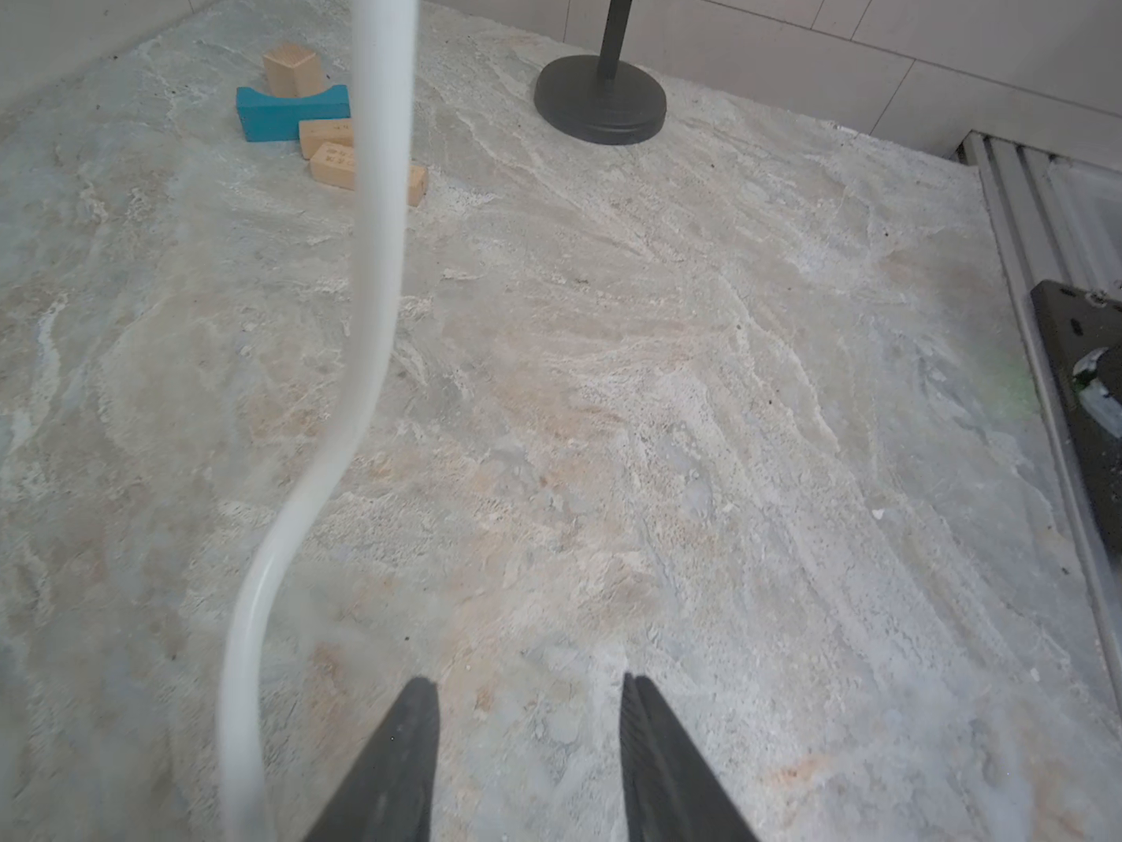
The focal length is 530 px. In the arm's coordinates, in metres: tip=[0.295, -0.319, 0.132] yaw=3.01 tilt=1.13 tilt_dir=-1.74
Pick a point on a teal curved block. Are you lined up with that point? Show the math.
Teal curved block: at (267, 114)
Where the gripper would land if lowered straight down: (502, 762)
Offset right in the picture ≈ -0.176 m
Offset up in the picture ≈ 0.347 m
Picture right, in the arm's axes = (cos(yaw), sin(yaw)) = (cos(3.01), sin(3.01)) = (-0.991, 0.131)
Picture up, in the arm's axes = (-sin(yaw), cos(yaw)) = (-0.131, -0.991)
Move = offset right * picture right + offset up * picture up = -0.176 * (-0.991, 0.131) + 0.347 * (-0.131, -0.991) = (0.129, -0.367) m
Goal = tip + move = (0.295, -0.319) + (0.129, -0.367) = (0.424, -0.686) m
Distance to move = sqrt(0.129^2 + (-0.367)^2) = 0.389 m
Lined up (within 0.02 m)? 0.389 >= 0.02, so no
